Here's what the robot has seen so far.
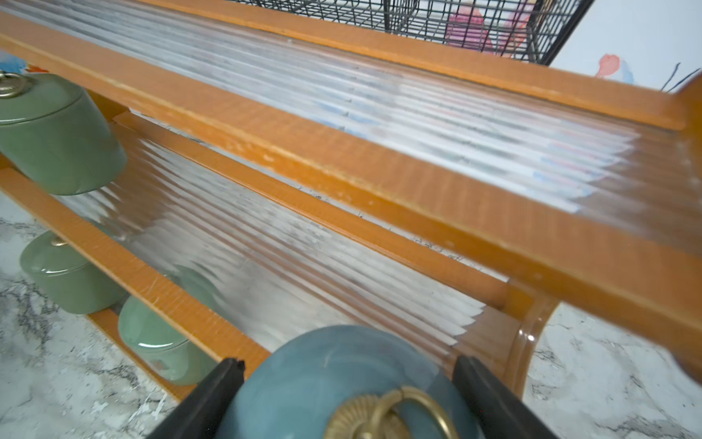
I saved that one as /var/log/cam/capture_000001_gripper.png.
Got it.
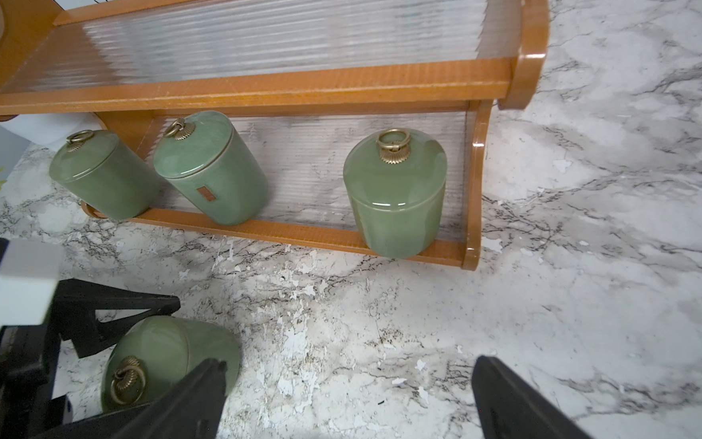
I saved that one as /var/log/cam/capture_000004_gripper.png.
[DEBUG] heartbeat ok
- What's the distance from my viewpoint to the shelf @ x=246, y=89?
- 17.1 cm.
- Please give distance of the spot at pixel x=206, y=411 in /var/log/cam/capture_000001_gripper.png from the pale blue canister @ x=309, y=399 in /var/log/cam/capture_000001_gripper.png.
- 3.2 cm.
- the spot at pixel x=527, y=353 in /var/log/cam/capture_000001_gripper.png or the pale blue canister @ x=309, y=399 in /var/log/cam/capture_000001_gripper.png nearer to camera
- The pale blue canister @ x=309, y=399 in /var/log/cam/capture_000001_gripper.png.
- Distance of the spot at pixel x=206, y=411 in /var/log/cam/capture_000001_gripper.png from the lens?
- 7.3 cm.
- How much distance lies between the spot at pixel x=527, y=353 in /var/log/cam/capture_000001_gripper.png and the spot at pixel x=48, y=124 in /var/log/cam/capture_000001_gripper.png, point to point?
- 36.3 cm.
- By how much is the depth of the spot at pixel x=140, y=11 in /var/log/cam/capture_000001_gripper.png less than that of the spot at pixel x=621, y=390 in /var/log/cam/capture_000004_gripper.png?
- 2.8 cm.
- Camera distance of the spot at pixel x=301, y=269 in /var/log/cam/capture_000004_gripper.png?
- 28.5 cm.
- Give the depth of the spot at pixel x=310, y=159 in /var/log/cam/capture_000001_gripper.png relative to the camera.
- 7.3 cm.
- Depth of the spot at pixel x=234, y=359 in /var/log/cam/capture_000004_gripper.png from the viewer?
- 25.0 cm.
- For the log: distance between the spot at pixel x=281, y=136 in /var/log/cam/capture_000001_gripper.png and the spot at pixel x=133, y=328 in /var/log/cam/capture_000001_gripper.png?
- 24.1 cm.
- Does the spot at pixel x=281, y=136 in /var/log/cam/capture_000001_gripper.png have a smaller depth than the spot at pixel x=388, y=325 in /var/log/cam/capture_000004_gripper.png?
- Yes.
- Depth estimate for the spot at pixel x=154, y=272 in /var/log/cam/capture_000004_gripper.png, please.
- 32.3 cm.
